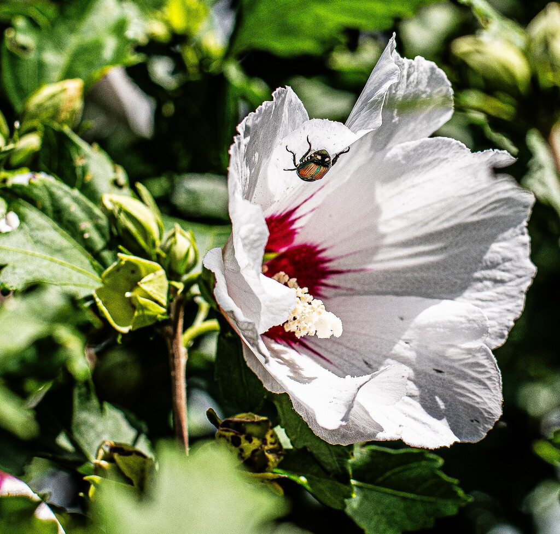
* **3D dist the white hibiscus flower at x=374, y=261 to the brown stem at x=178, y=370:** 55 millimetres
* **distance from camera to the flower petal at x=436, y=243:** 225 millimetres
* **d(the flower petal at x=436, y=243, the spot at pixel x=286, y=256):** 38 millimetres
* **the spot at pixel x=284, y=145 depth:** 200 millimetres
